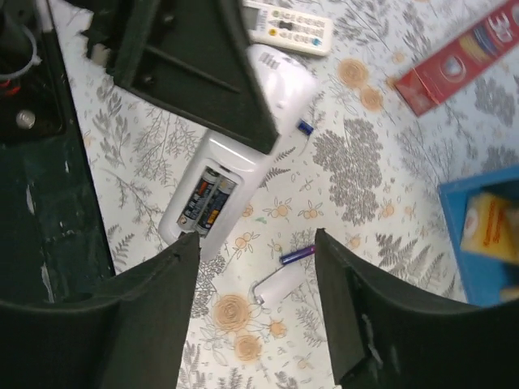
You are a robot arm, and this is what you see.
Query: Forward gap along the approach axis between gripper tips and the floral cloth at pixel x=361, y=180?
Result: The approach-axis offset between the TCP and the floral cloth at pixel x=361, y=180 is 18.4 cm.
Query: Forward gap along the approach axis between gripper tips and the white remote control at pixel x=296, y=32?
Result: The approach-axis offset between the TCP and the white remote control at pixel x=296, y=32 is 31.3 cm.
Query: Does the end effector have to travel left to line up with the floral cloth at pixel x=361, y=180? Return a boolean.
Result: False
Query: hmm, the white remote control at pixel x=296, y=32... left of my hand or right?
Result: Aligning the TCP with the white remote control at pixel x=296, y=32 requires a shift to the right.
